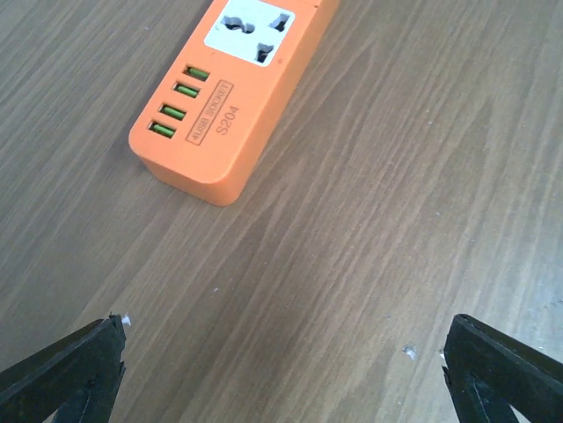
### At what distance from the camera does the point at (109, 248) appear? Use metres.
0.169 m

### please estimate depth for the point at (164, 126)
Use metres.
0.153 m

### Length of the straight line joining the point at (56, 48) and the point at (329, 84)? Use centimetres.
16.2 cm

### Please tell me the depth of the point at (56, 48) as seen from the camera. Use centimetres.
20.2 cm

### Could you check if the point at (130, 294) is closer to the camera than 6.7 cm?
No

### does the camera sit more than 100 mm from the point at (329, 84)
Yes

